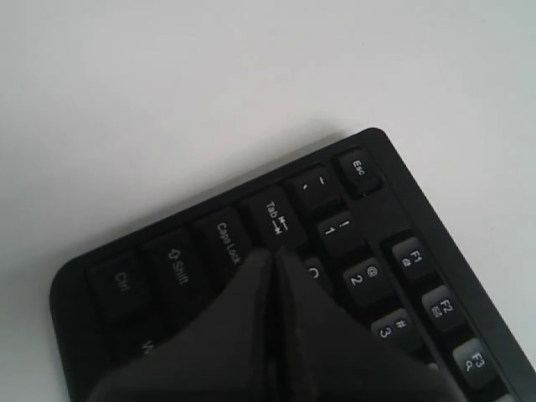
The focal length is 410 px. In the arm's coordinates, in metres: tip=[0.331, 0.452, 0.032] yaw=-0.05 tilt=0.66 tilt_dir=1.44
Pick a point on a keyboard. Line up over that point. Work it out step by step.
Keyboard: pixel (347, 205)
Where the gripper would land: (261, 303)
Gap right in the image ~ 0.030 m
Gap up in the image ~ 0.037 m
Image right, in the arm's axes = (cos(yaw), sin(yaw)) = (cos(-0.05), sin(-0.05)) = (0.999, -0.050)
Image up, in the arm's axes = (-sin(yaw), cos(yaw)) = (0.050, 0.999)
Move = gap right * image right + gap up * image up = 0.030 * (0.999, -0.050) + 0.037 * (0.050, 0.999) = (0.032, 0.035) m
Goal = tip + move = (0.331, 0.452) + (0.032, 0.035) = (0.363, 0.487) m
Length of the move = sqrt(0.032**2 + 0.035**2) = 0.047 m
Already lined up (within 0.02 m)? 0.047 >= 0.02, so no
